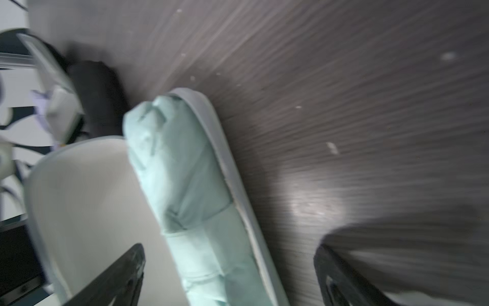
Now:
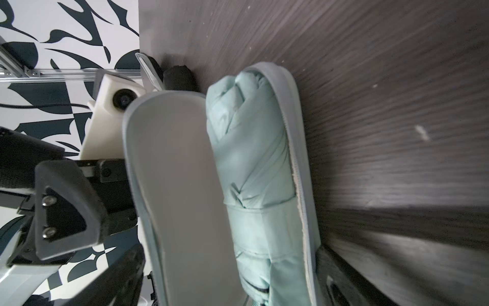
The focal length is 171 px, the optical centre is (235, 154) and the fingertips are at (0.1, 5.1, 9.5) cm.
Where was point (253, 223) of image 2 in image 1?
[197, 242]
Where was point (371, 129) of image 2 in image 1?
[297, 144]
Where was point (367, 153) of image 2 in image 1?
[296, 164]
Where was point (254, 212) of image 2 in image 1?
[195, 230]
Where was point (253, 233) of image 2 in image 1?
[199, 253]
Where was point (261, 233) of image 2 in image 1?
[207, 250]
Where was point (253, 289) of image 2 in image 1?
out of view
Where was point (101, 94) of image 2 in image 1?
out of view
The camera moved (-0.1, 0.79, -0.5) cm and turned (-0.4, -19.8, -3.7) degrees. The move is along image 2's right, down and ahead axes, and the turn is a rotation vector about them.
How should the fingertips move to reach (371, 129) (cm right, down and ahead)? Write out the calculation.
In image 1: (297, 144)
Lens distortion: small
Corrected for the turn = (297, 144) rotated by (0.4, 19.8, 3.7) degrees = (378, 148)
Parallax in y = 148 - 129 = 19 px
Pixels from centre = 148 - 154 = -6 px
Depth = (focal length · move down - pixels from centre · move ahead) / parallax = (171 · 0.79 - (-6) · (-0.5)) / 19 = (135.09 - 3) / 19 = 132.09 / 19 = 7.0 cm
Right of the camera = (x - centre x) · depth / focal length = (371 - 235) · 7.0 / 171 = 5.6 cm
Down from the camera = (y - centre y) · depth / focal length = (129 - 154) · 7.0 / 171 = -1.0 cm
From the fingertips = (right, down, depth) - fingertips = (5.6, -1.0, 7.0) - (0.1, 5.1, 9.5) = (5.5, -6.1, -2.5) cm
Between the fingers? no
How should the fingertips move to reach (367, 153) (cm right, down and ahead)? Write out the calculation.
In image 1: (296, 164)
Lens distortion: small
Corrected for the turn = (296, 164) rotated by (0.4, 19.8, 3.7) degrees = (375, 172)
Parallax in y = 172 - 153 = 19 px
Pixels from centre = 172 - 154 = 18 px
Depth = (focal length · move down - pixels from centre · move ahead) / parallax = (171 · 0.79 - 18 · (-0.5)) / 19 = (135.09 - (-9)) / 19 = 144.09 / 19 = 7.6 cm
Right of the camera = (x - centre x) · depth / focal length = (367 - 235) · 7.6 / 171 = 5.9 cm
Down from the camera = (y - centre y) · depth / focal length = (153 - 154) · 7.6 / 171 = 0.0 cm
From the fingertips = (right, down, depth) - fingertips = (5.9, 0.0, 7.6) - (0.1, 5.1, 9.5) = (5.8, -5.1, -1.9) cm
Between the fingers? no
